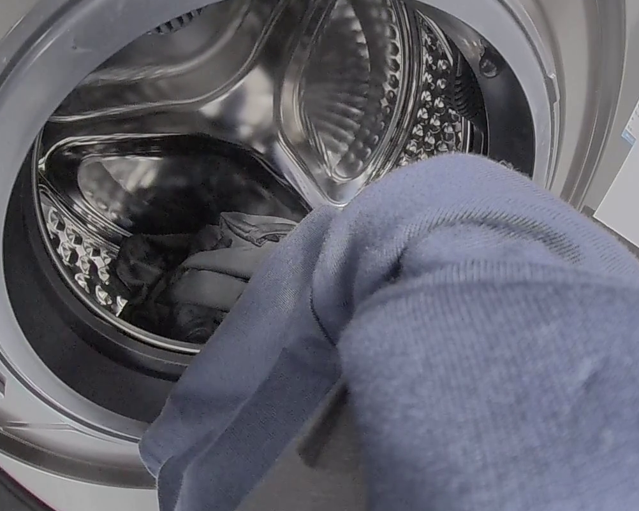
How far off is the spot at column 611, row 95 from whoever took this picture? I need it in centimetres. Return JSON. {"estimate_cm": 15.3}
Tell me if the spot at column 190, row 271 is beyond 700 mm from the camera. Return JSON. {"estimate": false}
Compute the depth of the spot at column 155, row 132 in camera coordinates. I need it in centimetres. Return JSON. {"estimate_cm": 35.2}
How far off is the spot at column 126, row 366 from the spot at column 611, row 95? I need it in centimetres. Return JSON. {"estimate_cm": 38.9}
